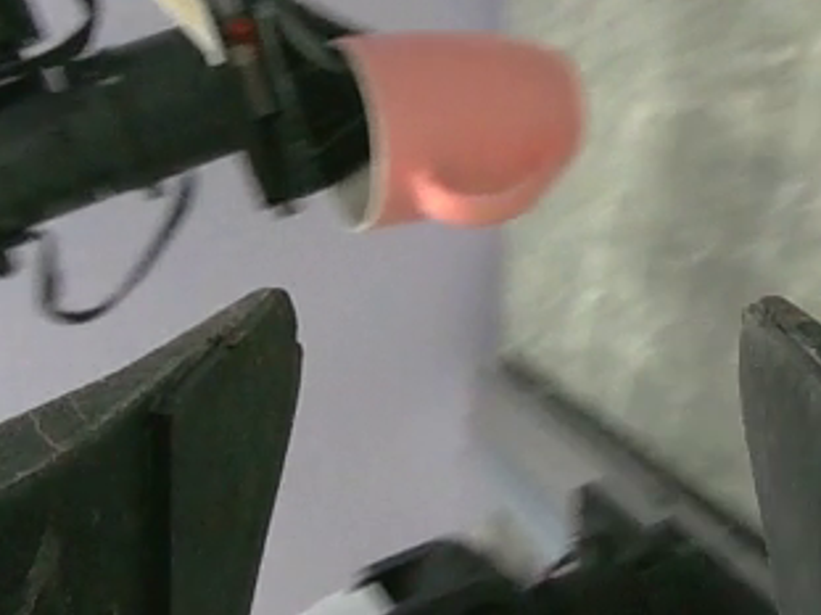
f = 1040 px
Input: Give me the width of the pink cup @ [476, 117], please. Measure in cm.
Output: 8.8 centimetres
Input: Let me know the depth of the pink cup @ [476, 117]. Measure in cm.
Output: 41.3 centimetres
